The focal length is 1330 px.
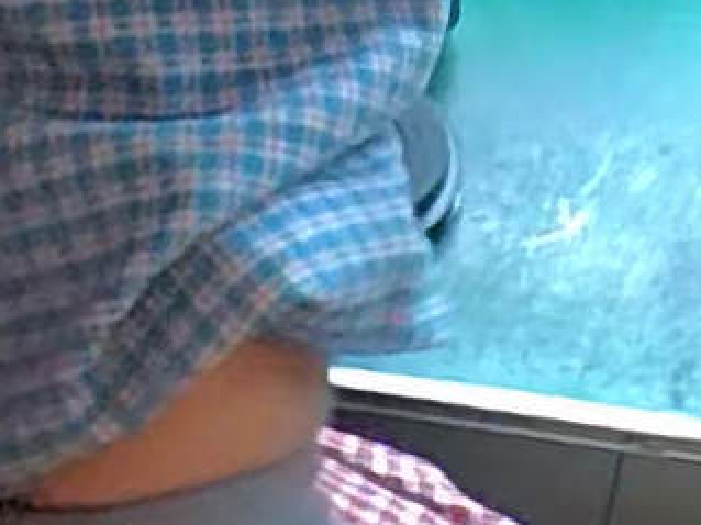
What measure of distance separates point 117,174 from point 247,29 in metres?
0.037

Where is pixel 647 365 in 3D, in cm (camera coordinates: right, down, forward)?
(13.0, 4.6, 57.9)

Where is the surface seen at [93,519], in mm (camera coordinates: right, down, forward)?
(-41, 42, 229)

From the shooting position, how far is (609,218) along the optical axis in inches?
25.35

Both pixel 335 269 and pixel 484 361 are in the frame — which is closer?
pixel 335 269

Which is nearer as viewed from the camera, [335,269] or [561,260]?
[335,269]

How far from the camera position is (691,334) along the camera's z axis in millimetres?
592

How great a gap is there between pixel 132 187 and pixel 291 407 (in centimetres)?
4.8

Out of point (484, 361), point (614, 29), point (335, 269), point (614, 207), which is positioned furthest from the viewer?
point (614, 29)

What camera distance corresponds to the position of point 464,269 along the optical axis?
24.79 inches

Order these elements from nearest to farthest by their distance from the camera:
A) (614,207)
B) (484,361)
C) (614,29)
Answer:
(484,361) < (614,207) < (614,29)

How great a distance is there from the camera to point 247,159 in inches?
8.48

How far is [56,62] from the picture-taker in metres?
0.228

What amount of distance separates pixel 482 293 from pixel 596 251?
0.059 metres

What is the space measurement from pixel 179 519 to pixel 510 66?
1.674 feet

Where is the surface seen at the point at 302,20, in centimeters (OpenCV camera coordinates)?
(-0.9, -4.3, 23.7)

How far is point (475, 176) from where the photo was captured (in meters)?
0.658

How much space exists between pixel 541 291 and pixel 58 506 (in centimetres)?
40.7

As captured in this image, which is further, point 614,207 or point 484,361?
point 614,207

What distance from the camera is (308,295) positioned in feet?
0.690

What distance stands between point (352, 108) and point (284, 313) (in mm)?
39

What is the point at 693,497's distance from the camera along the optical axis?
674mm

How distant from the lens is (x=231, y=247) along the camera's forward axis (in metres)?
0.213
